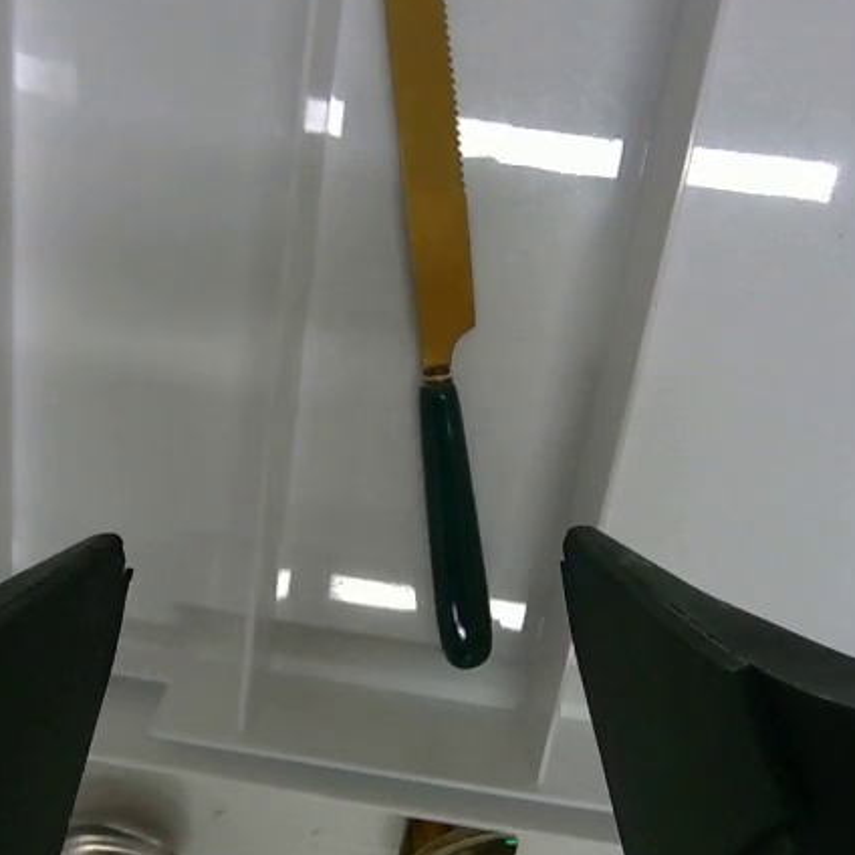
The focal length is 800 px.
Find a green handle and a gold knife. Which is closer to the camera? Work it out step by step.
Green handle: at (458, 575), depth ~ 21.6 cm
Gold knife: at (418, 148), depth ~ 19.0 cm
Compare the depths: 19.0 < 21.6
Closer to the camera: gold knife
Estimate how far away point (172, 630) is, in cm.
23.9
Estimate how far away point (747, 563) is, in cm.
21.7
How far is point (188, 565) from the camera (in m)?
0.232
